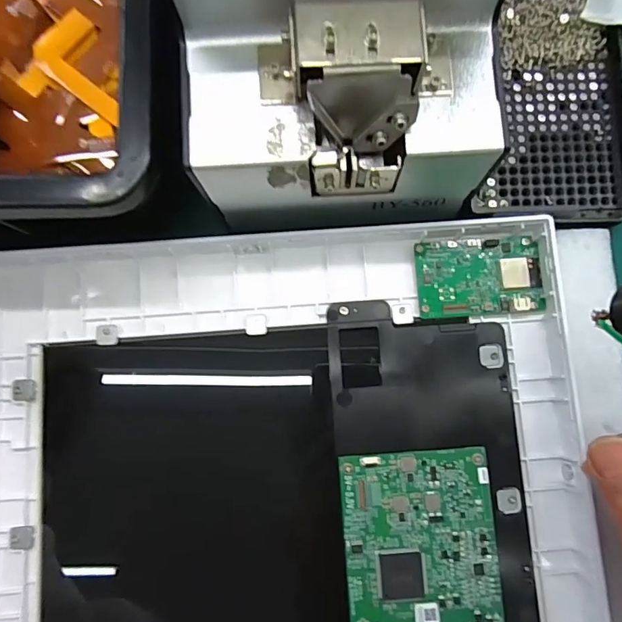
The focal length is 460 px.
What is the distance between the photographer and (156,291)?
0.24 metres

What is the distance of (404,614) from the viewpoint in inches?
8.02

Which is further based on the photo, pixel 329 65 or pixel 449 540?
pixel 449 540

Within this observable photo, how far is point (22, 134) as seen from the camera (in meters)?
0.26

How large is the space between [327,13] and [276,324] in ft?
0.44

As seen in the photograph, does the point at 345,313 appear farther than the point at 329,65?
Yes

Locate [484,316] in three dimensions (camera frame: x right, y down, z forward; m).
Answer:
(0.089, 0.003, 0.231)

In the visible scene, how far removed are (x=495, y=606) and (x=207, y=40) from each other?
272mm

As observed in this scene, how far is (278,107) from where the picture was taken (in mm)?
180

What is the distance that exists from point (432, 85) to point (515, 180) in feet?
0.30

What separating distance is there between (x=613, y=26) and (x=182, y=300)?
10.83 inches

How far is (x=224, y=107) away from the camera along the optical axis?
0.598ft

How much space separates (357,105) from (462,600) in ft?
0.71

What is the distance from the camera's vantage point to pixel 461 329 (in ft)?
0.75

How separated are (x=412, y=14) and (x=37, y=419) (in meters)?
0.24

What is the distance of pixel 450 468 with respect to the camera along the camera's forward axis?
0.21 meters

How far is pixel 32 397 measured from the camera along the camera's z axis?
23.4 centimetres

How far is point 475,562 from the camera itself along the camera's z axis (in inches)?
8.09

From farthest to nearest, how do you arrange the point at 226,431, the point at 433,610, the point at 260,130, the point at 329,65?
the point at 226,431
the point at 433,610
the point at 260,130
the point at 329,65

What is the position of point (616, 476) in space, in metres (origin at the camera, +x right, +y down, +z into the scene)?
(0.119, 0.065, 0.172)

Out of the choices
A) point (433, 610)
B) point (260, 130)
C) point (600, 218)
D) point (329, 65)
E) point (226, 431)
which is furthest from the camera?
point (226, 431)

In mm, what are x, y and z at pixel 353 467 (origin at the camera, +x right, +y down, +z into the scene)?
(21, 75, 216)

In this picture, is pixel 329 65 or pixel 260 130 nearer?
pixel 329 65
